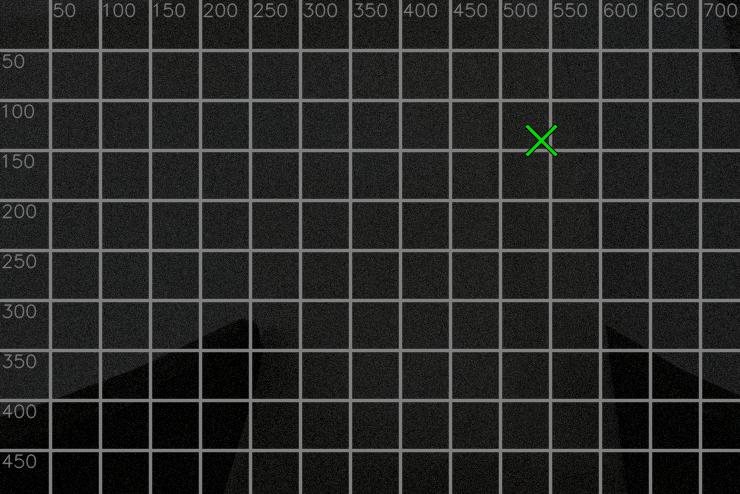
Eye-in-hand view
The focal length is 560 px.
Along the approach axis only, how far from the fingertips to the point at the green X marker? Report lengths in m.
approximately 0.028m
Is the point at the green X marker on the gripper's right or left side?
right
